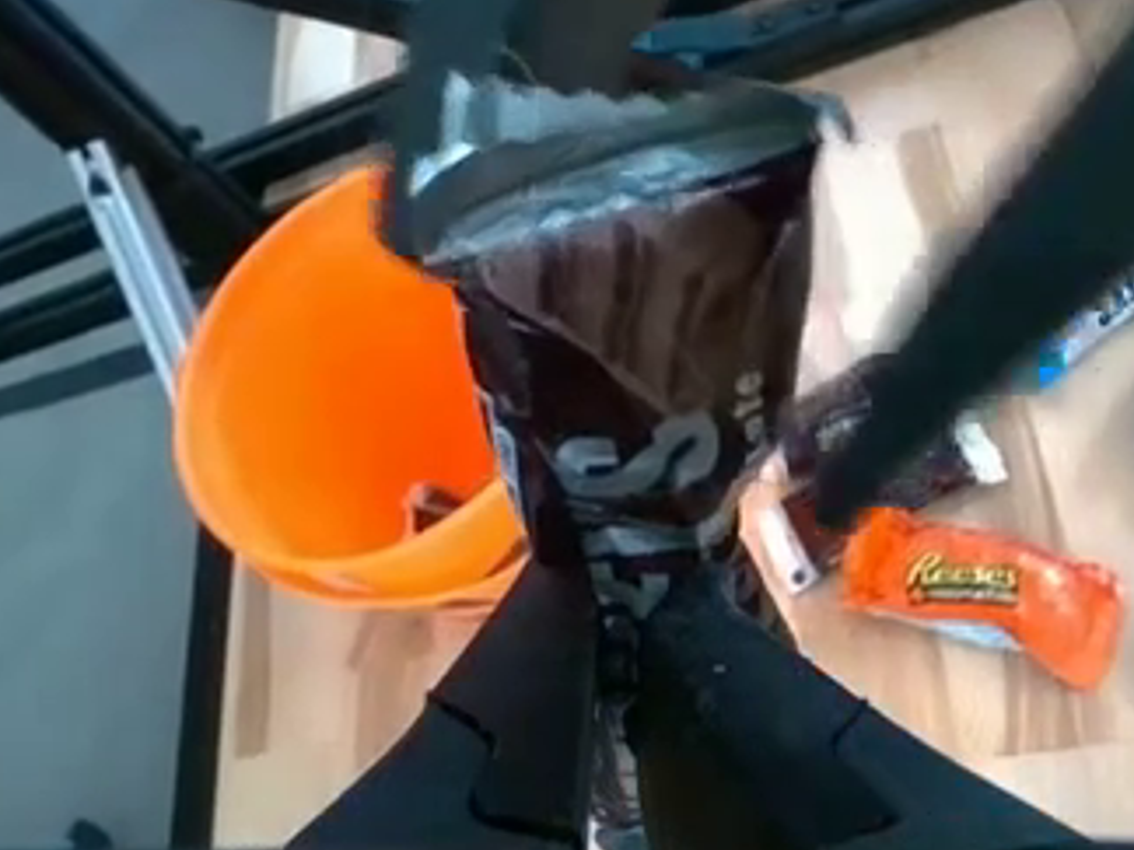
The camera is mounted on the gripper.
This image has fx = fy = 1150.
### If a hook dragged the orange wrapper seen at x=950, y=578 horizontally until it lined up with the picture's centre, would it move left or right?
Left

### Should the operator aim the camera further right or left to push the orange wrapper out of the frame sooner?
Left

